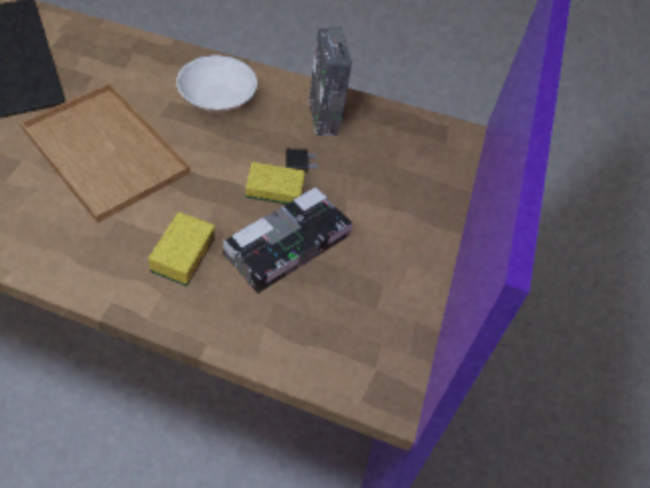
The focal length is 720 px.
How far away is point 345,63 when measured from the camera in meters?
1.11

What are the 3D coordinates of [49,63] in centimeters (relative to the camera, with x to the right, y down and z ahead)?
(-50.0, -32.7, 124.5)

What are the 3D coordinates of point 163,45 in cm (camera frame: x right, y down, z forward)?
(-30.8, -37.9, 132.9)

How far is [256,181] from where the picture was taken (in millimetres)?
1121

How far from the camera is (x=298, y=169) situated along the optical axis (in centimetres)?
116.9

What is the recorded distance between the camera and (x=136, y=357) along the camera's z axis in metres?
1.75

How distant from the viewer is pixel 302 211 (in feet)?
3.56

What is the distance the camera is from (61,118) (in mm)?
1180

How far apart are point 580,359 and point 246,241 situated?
1.18 meters

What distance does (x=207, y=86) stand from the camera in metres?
1.27

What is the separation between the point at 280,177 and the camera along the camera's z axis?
1.13m

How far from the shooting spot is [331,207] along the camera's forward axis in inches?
43.17

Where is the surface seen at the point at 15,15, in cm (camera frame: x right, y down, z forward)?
(-60.2, -44.5, 131.5)
